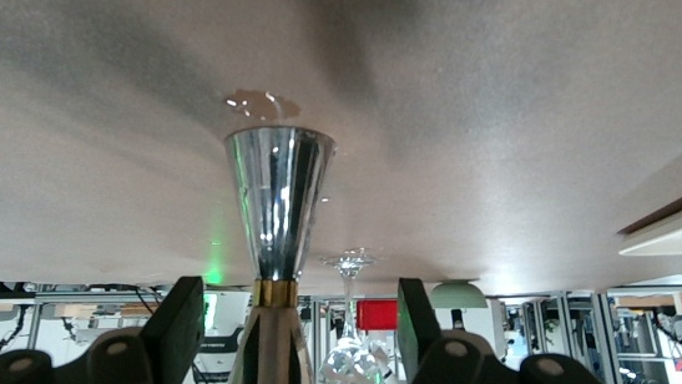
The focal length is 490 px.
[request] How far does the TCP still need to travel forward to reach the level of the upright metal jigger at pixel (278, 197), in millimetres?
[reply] Along where the gripper points, the separation between its tips and the upright metal jigger at pixel (278, 197) is 7 mm.
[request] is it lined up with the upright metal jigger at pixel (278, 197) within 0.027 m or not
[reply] no
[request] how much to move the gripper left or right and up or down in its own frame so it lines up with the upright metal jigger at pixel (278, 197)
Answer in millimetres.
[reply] The alignment correction needed for the upright metal jigger at pixel (278, 197) in the gripper's own frame is 7 mm left and 40 mm up.
